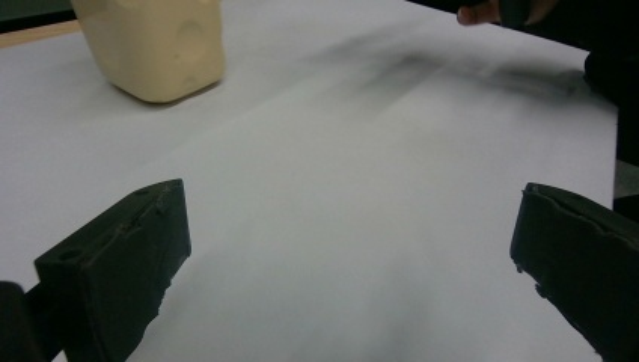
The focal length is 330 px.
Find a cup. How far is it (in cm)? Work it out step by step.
Location: (154, 46)
Edges: (91, 52), (223, 52)
Apparent size = 223 − 91 = 132 px
Real size ≈ 9.9 cm
Depth = focal length × real size ÷ apparent size = 330 × 9.9 ÷ 132 = 24.8 cm
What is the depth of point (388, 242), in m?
0.186
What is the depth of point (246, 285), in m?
0.159
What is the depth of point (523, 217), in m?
0.083
